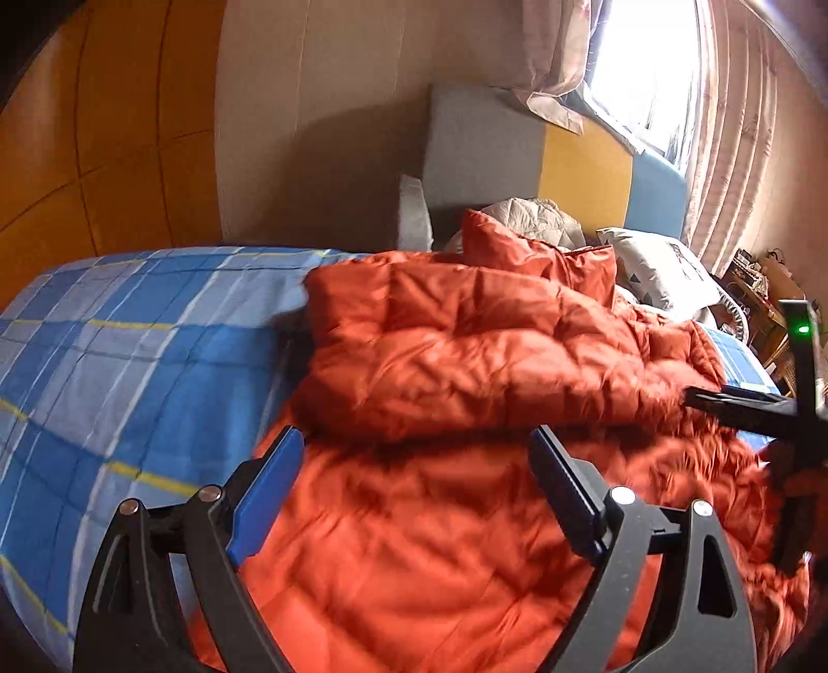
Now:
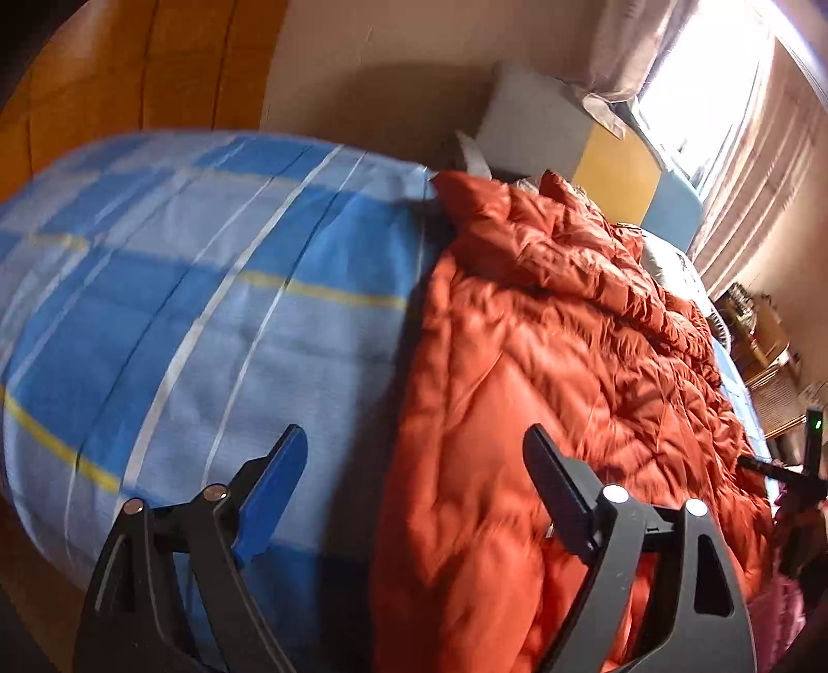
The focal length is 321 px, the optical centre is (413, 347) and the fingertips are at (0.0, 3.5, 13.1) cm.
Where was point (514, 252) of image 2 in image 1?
[356, 398]
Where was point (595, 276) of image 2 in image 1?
[496, 396]
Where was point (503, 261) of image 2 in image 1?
[342, 415]
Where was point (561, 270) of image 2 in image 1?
[428, 410]
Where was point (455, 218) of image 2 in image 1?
[313, 341]
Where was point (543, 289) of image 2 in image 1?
[401, 445]
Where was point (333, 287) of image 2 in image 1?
[172, 478]
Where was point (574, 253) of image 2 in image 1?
[469, 360]
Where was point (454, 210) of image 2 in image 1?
[312, 330]
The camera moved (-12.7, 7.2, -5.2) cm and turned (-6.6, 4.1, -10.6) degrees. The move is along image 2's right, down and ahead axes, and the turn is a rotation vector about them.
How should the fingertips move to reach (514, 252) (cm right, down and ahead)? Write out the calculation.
Match in image 1: (356, 398)
Lens distortion: small
With the camera's turn undone = (356, 398) rotated by (6.6, -4.1, 10.6) degrees = (328, 348)
Shift in x = 328 - 514 = -186 px
Pixels from centre = 328 - 413 = -85 px
Depth = (focal length * move right - pixels from centre * move ahead) / shift = (321 * (-12.7) - (-85) * (-5.2)) / (-186) = (-4076.7 - 442) / (-186) = -4518.7 / (-186) = 24.3 cm
Right of the camera: about 8.1 cm
Down from the camera: about -7.7 cm
Offset = (right, down, depth) - fingertips = (8.1, -7.7, 24.3) - (0.0, 3.5, 13.1) = (8.1, -11.2, 11.2) cm
Is that point where the fingertips would close? no
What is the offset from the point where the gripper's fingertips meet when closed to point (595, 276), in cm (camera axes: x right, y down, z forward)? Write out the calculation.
Match in image 1: (496, 396)
Lens distortion: too large to triangulate
Estimated depth: about 24.4 cm
Right of the camera: about 15.9 cm
Down from the camera: about -6.2 cm
Offset = (right, down, depth) - fingertips = (15.9, -6.2, 24.4) - (0.0, 3.5, 13.1) = (15.9, -9.7, 11.3) cm
Is that point where the fingertips would close? no
